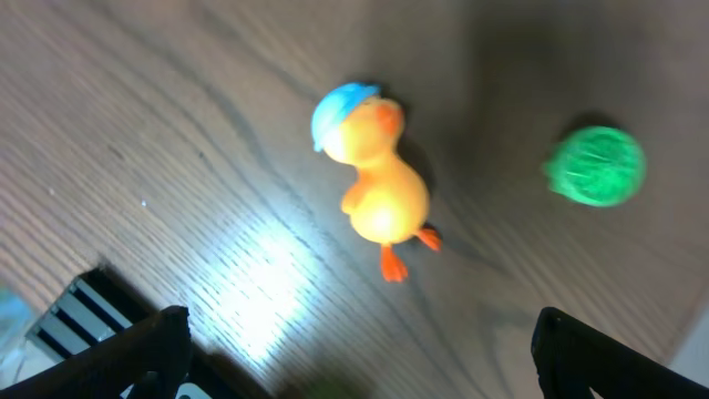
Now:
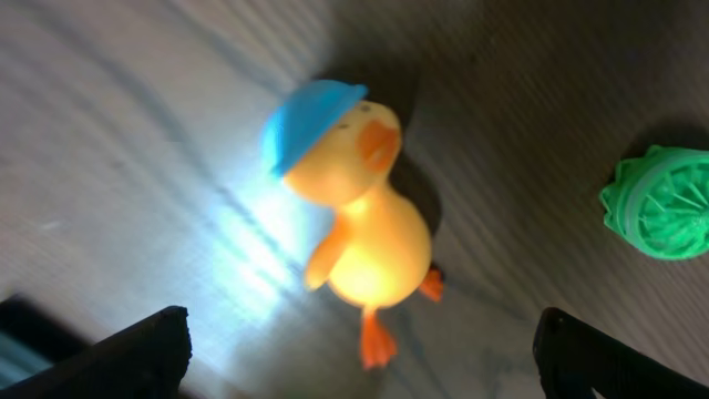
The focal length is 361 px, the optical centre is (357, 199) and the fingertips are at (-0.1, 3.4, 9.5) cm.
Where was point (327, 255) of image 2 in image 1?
[354, 198]
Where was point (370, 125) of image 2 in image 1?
[383, 104]
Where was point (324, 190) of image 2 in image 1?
[350, 149]
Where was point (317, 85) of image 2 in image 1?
[347, 85]
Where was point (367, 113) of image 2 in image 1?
[381, 99]
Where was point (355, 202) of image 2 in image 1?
[372, 159]
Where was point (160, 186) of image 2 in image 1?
[230, 171]
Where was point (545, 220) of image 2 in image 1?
[509, 188]
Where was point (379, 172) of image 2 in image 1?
[389, 134]
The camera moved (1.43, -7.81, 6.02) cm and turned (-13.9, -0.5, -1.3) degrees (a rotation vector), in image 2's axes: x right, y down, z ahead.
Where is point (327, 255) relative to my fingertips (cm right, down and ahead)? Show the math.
Match in image 1: (354, 198)
Lens distortion: small
With the camera's turn undone = (354, 198) rotated by (13.9, 0.5, 1.3) degrees = (358, 109)
Shift in y = 109 - 255 = -146 px
Pixels from centre = 109 - 199 = -90 px
Depth = (focal length × move down - pixels from centre × move ahead) / shift = (361 × (-7.81) - (-90) × 6.02) / (-146) = (-2819.41 - (-541.8)) / (-146) = -2277.61 / (-146) = 15.6 cm
Right of the camera = (x - centre x) × depth / focal length = (327 - 357) × 15.6 / 361 = -1.3 cm
Down from the camera = (y - centre y) × depth / focal length = (255 - 199) × 15.6 / 361 = 2.4 cm
Offset = (right, down, depth) - fingertips = (-1.3, 2.4, 15.6) - (-0.1, 3.4, 9.5) = (-1.2, -1.0, 6.1) cm
Between the fingers? no
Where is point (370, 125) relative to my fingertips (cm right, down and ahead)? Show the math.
Match in image 1: (383, 104)
Lens distortion: small
With the camera's turn undone = (383, 104) rotated by (13.9, 0.5, 1.3) degrees = (392, 2)
Shift in y = 2 - 125 = -123 px
Pixels from centre = 2 - 199 = -197 px
Depth = (focal length × move down - pixels from centre × move ahead) / shift = (361 × (-7.81) - (-197) × 6.02) / (-123) = (-2819.41 - (-1185.94)) / (-123) = -1633.47 / (-123) = 13.3 cm
Right of the camera = (x - centre x) × depth / focal length = (370 - 357) × 13.3 / 361 = 0.5 cm
Down from the camera = (y - centre y) × depth / focal length = (125 - 199) × 13.3 / 361 = -2.7 cm
Offset = (right, down, depth) - fingertips = (0.5, -2.7, 13.3) - (-0.1, 3.4, 9.5) = (0.6, -6.1, 3.8) cm
Between the fingers? no
